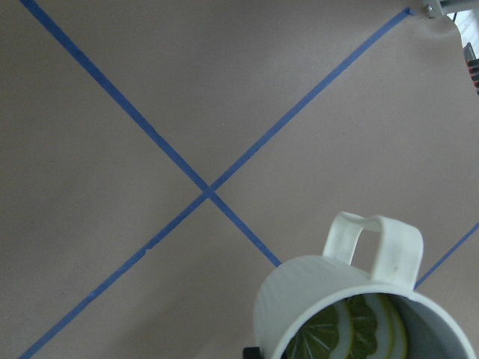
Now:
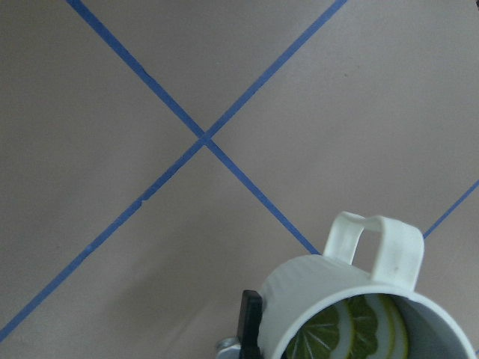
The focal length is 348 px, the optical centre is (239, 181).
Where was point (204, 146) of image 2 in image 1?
[208, 199]
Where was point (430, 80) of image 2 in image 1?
[424, 138]
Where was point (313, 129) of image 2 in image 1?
[311, 183]
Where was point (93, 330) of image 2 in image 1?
out of view
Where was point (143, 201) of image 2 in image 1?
[147, 250]
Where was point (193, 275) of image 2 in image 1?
[191, 320]
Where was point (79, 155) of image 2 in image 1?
[89, 207]
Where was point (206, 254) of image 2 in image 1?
[205, 300]
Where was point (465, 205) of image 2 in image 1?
[457, 254]
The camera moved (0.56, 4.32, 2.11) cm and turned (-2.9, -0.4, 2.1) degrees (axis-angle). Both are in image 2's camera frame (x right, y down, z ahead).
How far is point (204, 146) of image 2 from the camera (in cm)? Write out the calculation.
In image 1: (208, 199)
Lens distortion: small
With the camera's turn undone = (208, 199) rotated by (2.9, 0.4, -2.1) degrees = (211, 182)
Parallax in y = 182 - 146 = 36 px
Pixels from centre = 182 - 181 = 1 px
Depth = (focal length * move down - pixels from centre * move ahead) / parallax = (348 * 4.32 - 1 * 2.11) / 36 = (1503.36 - 2.11) / 36 = 1501.25 / 36 = 41.7 cm
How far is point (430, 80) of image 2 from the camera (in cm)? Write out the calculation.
In image 1: (424, 138)
Lens distortion: small
With the camera's turn undone = (424, 138) rotated by (2.9, 0.4, -2.1) degrees = (427, 113)
Parallax in y = 113 - 80 = 33 px
Pixels from centre = 113 - 181 = -68 px
Depth = (focal length * move down - pixels from centre * move ahead) / parallax = (348 * 4.32 - (-68) * 2.11) / 33 = (1503.36 - (-143.48)) / 33 = 1646.84 / 33 = 49.9 cm
